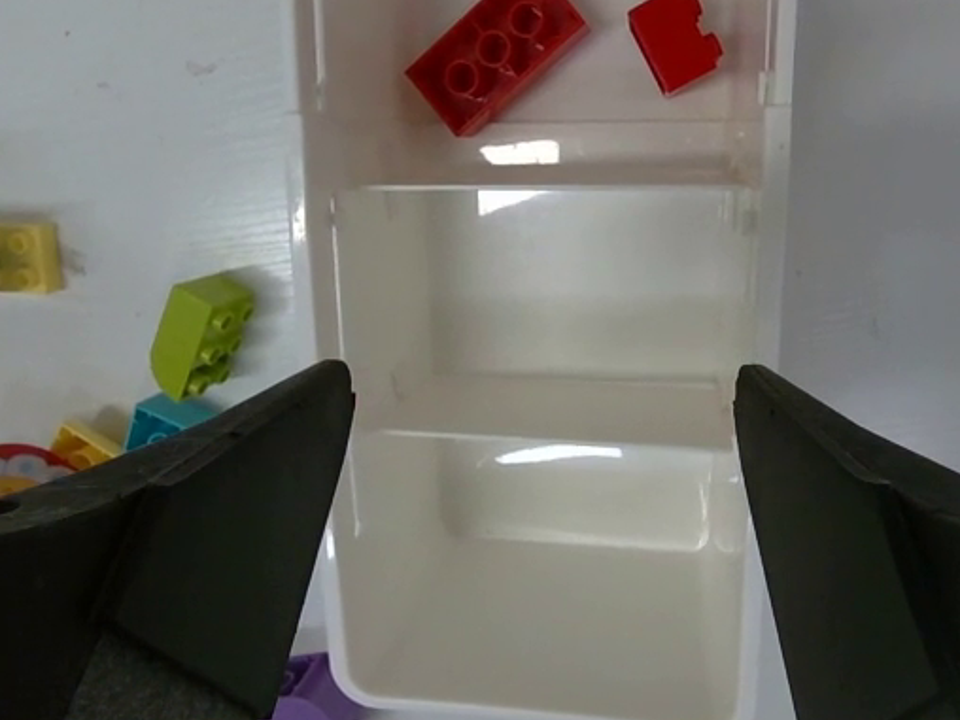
What distance along the pointing axis separates the jaws from the lime green lego brick at 205,318? No need to be exact.
about 4 inches
How much do the fingers need to go left or right to get in line with the yellow brick at 19,254? No need to be exact.
left: 10 inches
For the next grasp on the lime green lego brick at 205,318, shift left or shift right?
left
How much reach is still needed along the approach axis to get level with the yellow brick at 19,254? No need to be exact.
about 6 inches
